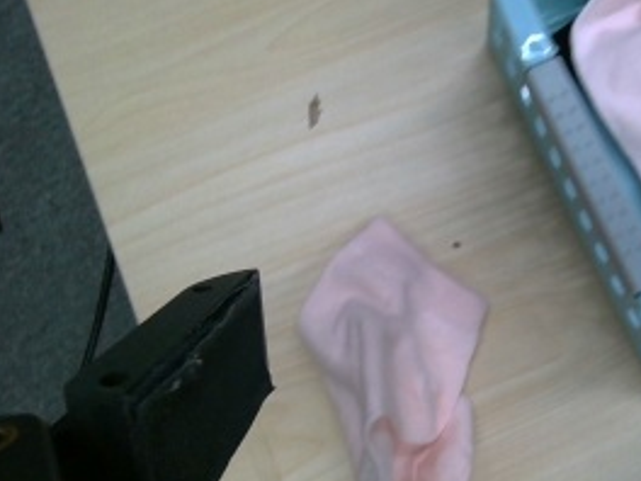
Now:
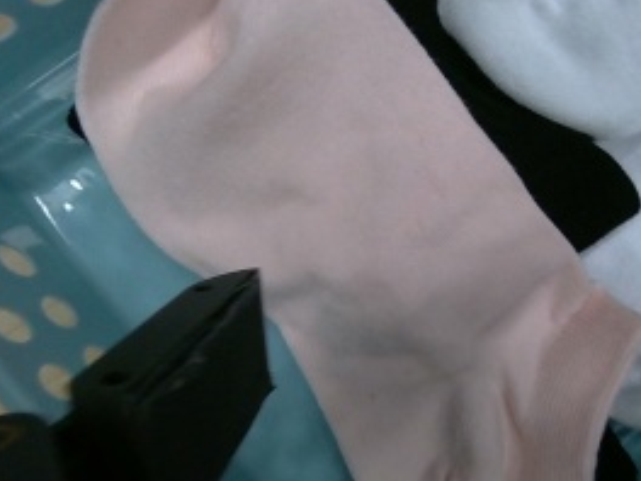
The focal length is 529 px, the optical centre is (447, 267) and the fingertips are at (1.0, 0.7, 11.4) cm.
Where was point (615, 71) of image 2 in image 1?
out of view
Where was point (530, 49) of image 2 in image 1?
out of view
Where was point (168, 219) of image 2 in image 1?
[606, 92]
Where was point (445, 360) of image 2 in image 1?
out of view
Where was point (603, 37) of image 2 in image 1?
out of view
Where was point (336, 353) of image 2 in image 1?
out of view
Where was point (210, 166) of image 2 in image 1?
[634, 68]
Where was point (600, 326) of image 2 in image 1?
out of view
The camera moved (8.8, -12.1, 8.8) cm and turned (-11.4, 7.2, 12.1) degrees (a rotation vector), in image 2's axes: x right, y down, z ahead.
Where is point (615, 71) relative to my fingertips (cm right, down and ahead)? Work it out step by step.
Same point in image 1: out of view, so can't triangulate
Estimated depth ~ 13.2 cm
Right of the camera = (x - centre x) * depth / focal length = (615 - 447) * 13.2 / 529 = 4.2 cm
Down from the camera = (y - centre y) * depth / focal length = (71 - 267) * 13.2 / 529 = -4.9 cm
Offset = (right, down, depth) - fingertips = (4.2, -4.9, 13.2) - (1.0, 0.7, 11.4) = (3.2, -5.6, 1.8) cm
Is that point where the fingertips would close? no
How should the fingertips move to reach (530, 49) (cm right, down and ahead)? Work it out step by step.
Same point in image 1: out of view, so can't triangulate
Estimated depth ~ 13.1 cm
Right of the camera = (x - centre x) * depth / focal length = (530 - 447) * 13.1 / 529 = 2.1 cm
Down from the camera = (y - centre y) * depth / focal length = (49 - 267) * 13.1 / 529 = -5.4 cm
Offset = (right, down, depth) - fingertips = (2.1, -5.4, 13.1) - (1.0, 0.7, 11.4) = (1.1, -6.1, 1.7) cm
Is that point where the fingertips would close? no
